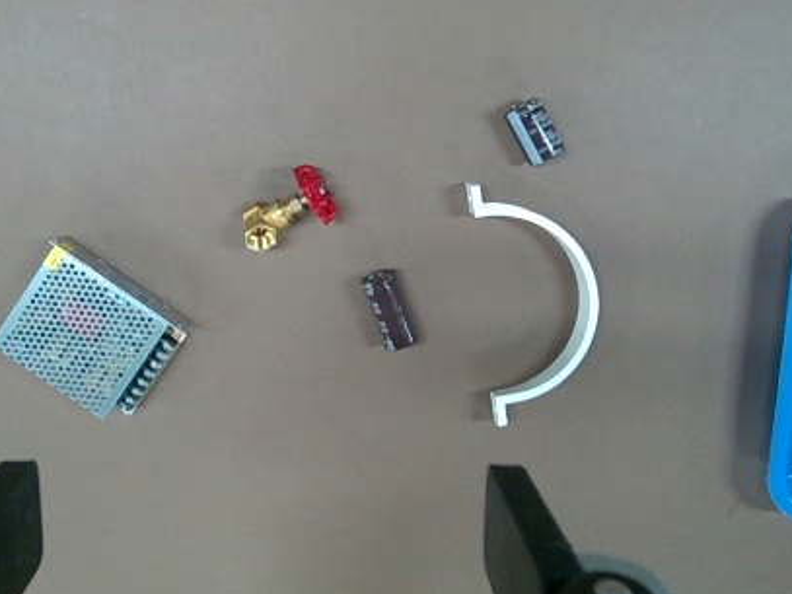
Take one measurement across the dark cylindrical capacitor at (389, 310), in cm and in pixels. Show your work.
True span ≈ 6.7 cm
Opposite edges: (376, 271), (402, 348)
Span in the image = √((402 - 376)² + (348 - 271)²) = 81 px
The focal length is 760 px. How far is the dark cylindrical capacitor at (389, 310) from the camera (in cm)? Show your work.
Distance = focal length · true span / span in the image = 760 · 6.7 / 81 = 62.9 cm
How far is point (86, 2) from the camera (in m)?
0.608
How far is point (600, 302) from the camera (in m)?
0.624
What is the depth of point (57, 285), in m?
0.600
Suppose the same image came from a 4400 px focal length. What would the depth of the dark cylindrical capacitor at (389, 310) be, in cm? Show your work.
Distance = focal length · true span / span in the image = 4400 · 6.7 / 81 = 364.0 cm
